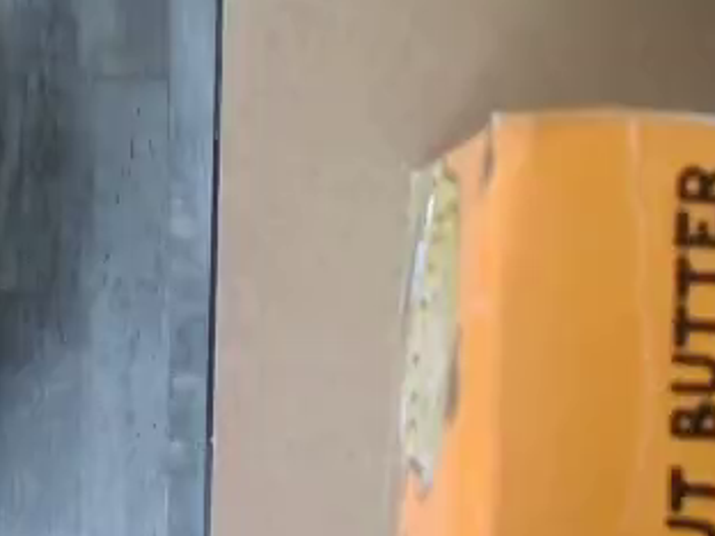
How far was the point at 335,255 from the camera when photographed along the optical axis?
0.261m

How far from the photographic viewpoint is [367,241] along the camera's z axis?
0.261m

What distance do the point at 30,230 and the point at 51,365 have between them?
0.097 metres

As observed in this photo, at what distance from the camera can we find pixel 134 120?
0.981 m

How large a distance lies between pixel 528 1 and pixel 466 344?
0.151 metres

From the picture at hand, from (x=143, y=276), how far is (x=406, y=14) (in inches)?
29.29

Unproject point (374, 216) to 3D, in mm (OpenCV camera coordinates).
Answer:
(3, -10, 261)

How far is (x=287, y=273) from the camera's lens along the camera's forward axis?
10.29 inches

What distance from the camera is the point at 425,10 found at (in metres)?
0.260

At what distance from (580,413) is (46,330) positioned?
35.36 inches

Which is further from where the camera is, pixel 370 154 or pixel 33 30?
pixel 33 30

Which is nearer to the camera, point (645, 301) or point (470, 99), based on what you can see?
point (645, 301)

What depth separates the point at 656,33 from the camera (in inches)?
10.30

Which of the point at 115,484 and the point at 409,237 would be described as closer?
the point at 409,237

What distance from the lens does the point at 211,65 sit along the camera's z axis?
3.222 ft

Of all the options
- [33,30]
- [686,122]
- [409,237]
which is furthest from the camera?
[33,30]

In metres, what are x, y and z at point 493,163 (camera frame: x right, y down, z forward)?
(0.012, -0.009, 0.120)

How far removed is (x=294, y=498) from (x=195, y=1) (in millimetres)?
762

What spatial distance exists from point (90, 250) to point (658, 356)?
891 millimetres

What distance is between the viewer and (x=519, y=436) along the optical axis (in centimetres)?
11.9

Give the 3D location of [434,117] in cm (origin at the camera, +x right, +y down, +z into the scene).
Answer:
(1.5, -2.8, 26.1)

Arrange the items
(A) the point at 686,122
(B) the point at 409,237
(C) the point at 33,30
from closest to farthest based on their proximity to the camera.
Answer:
(A) the point at 686,122
(B) the point at 409,237
(C) the point at 33,30

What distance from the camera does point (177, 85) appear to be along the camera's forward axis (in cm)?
98.1
